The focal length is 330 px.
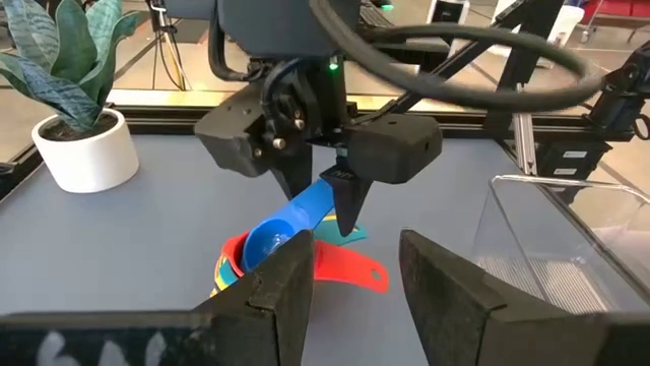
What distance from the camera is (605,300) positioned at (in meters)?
0.335

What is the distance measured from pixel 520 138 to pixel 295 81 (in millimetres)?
467

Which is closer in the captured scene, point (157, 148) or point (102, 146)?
point (102, 146)

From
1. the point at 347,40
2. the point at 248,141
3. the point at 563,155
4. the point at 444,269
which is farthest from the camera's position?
the point at 563,155

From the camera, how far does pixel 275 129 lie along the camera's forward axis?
0.644ft

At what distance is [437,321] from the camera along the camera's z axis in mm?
78

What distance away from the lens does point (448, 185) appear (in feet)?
1.567

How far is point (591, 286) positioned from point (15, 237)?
0.618 metres

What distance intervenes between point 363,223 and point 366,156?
218 mm

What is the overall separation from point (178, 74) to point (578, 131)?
1063 millimetres

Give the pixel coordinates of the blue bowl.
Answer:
(266, 244)

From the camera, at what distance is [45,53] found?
0.310 m

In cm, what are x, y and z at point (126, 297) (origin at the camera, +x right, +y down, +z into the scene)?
(-18.7, 10.3, 30.3)

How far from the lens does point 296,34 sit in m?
0.145

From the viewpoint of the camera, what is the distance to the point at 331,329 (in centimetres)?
29.3

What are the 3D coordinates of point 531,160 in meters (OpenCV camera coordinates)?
(0.327, -0.042, 0.525)

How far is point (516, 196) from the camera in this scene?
13.23 inches

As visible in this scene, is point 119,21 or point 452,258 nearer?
point 452,258
